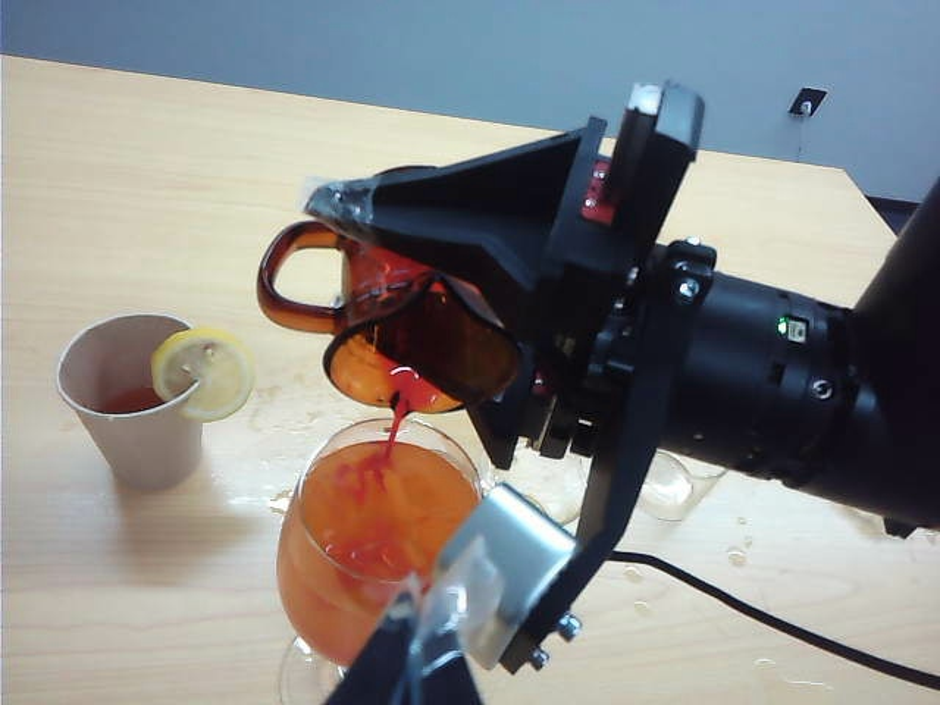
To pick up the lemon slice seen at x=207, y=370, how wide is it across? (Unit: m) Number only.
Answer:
0.05
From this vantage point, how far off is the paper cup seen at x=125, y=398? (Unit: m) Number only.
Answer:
0.41
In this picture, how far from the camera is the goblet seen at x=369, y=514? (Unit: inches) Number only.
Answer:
9
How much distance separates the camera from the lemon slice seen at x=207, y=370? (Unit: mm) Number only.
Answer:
368
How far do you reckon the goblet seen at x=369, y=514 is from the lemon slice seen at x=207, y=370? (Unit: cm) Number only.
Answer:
18
